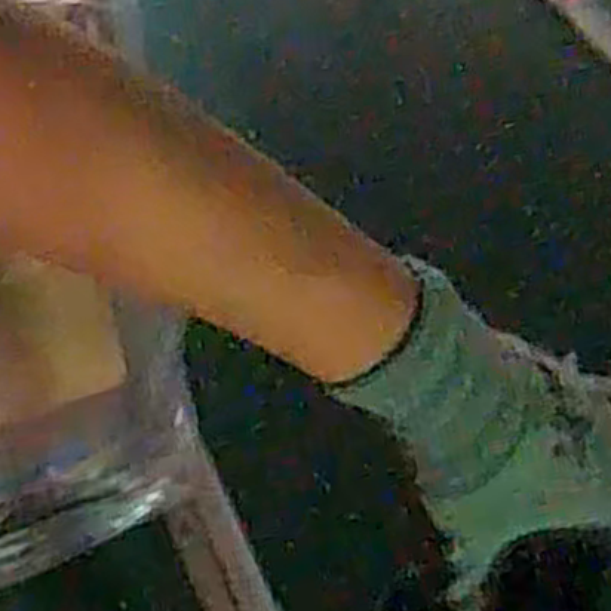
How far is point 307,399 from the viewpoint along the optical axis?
27.55 inches

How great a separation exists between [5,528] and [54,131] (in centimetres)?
42.1

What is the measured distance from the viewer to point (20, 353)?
1.856 ft

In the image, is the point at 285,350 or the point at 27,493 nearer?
the point at 285,350

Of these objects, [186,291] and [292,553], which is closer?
[186,291]

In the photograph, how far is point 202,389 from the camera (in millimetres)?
702

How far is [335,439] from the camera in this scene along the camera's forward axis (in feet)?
2.293

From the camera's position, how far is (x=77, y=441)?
710mm

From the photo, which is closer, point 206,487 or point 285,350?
point 285,350

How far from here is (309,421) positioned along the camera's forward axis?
0.701 metres

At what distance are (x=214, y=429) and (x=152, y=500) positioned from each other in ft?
0.195

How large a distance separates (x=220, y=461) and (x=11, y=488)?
13.0cm

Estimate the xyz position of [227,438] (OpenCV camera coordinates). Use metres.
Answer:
(-0.049, 0.083, 0.707)

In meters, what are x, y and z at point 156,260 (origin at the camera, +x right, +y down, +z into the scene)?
(-0.049, -0.015, 0.365)

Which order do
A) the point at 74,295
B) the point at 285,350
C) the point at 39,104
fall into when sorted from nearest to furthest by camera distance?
the point at 39,104 → the point at 285,350 → the point at 74,295

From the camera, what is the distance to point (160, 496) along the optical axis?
0.713 meters

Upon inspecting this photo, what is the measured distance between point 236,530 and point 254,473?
0.120 feet

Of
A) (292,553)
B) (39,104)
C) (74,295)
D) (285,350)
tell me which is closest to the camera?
(39,104)

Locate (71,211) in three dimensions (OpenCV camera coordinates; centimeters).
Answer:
(-7.5, -3.1, 36.0)

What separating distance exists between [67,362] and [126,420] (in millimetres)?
139

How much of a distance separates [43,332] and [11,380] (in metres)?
0.033

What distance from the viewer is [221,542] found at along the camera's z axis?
0.710 metres

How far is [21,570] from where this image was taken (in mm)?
707
